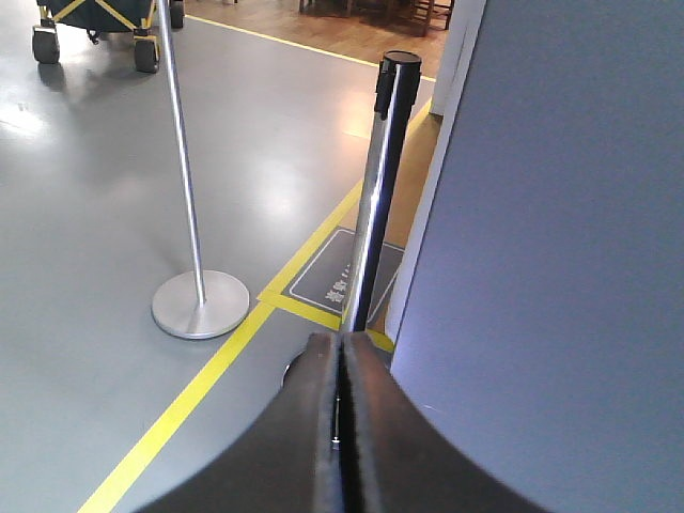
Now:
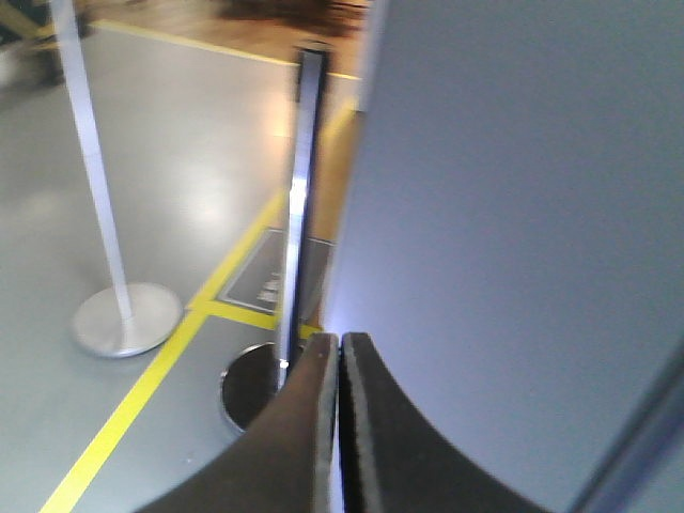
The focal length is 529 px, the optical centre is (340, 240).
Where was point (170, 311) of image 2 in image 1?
[241, 300]
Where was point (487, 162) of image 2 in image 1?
[581, 193]
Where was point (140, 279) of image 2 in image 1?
[215, 267]
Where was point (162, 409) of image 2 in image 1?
[228, 394]
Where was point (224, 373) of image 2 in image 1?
[287, 367]
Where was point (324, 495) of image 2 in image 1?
on the gripper
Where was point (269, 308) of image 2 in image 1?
[336, 308]
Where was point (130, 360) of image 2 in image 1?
[202, 343]
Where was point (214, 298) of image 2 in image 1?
[282, 292]
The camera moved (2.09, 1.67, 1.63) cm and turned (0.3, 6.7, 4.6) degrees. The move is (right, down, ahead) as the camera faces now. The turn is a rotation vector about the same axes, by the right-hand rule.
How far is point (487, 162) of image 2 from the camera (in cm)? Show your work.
Same point in image 1: (581, 193)
Lens distortion: small
Corrected for the turn = (581, 193) rotated by (-0.3, -6.7, -4.6) degrees = (506, 182)
Shift in y = 182 − 162 = 20 px
Pixels from centre = 182 − 240 = -58 px
Depth = (focal length × move down − pixels from centre × move ahead) / shift = (529 × 1.67 − (-58) × 1.63) / 20 = (883.43 − (-94.54)) / 20 = 977.97 / 20 = 48.9 cm
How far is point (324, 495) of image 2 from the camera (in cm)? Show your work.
Same point in image 1: it moves with the camera, so can't triangulate
Depth ≈ 6.2 cm
